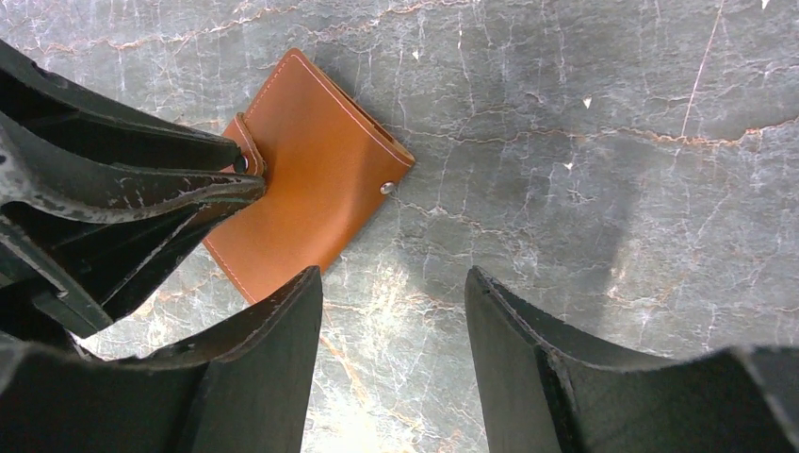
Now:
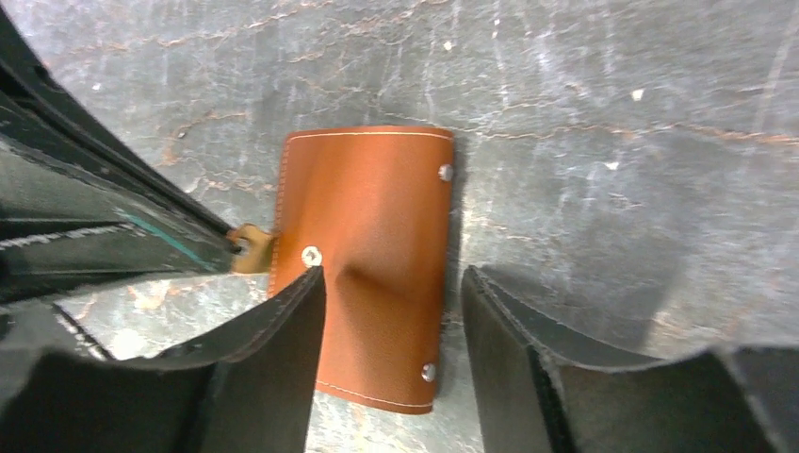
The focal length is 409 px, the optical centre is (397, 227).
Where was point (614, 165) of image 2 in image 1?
[570, 165]
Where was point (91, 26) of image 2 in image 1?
[25, 24]
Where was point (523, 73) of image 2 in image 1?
[487, 82]
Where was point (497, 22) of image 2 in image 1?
[461, 32]
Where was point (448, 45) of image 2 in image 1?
[416, 54]
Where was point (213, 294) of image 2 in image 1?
[206, 298]
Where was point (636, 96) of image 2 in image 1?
[586, 104]
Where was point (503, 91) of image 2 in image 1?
[470, 98]
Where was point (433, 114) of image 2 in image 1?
[407, 121]
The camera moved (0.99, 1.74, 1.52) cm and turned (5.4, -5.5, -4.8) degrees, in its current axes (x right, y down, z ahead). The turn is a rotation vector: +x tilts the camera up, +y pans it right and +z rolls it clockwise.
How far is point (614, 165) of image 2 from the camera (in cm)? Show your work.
Match in image 1: (570, 165)
Lens distortion: small
Corrected for the turn = (570, 165) rotated by (-5.4, 5.5, 4.8) degrees = (620, 219)
Parallax in y = 219 - 165 = 54 px
Pixels from centre = 219 - 227 = -8 px
Depth = (focal length * move down - pixels from centre * move ahead) / parallax = (409 * 1.74 - (-8) * 1.52) / 54 = (711.66 - (-12.16)) / 54 = 723.82 / 54 = 13.4 cm
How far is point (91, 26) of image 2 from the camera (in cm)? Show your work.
Match in image 1: (25, 24)
Lens distortion: small
Corrected for the turn = (25, 24) rotated by (-5.4, 5.5, 4.8) degrees = (118, 58)
Parallax in y = 58 - 26 = 32 px
Pixels from centre = 58 - 227 = -169 px
Depth = (focal length * move down - pixels from centre * move ahead) / parallax = (409 * 1.74 - (-169) * 1.52) / 32 = (711.66 - (-256.88)) / 32 = 968.54 / 32 = 30.3 cm
